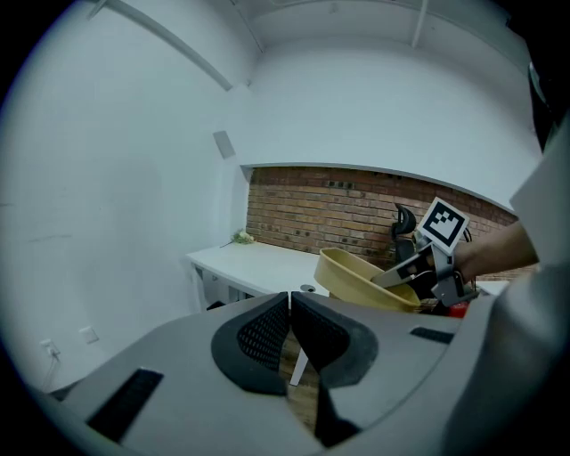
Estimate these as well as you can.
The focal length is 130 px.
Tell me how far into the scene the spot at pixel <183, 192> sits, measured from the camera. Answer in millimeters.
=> about 739 millimeters
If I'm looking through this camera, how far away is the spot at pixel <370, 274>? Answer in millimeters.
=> about 234 millimeters
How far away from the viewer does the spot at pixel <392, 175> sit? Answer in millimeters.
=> about 799 millimeters
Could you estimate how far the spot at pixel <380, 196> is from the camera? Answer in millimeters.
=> about 844 millimeters
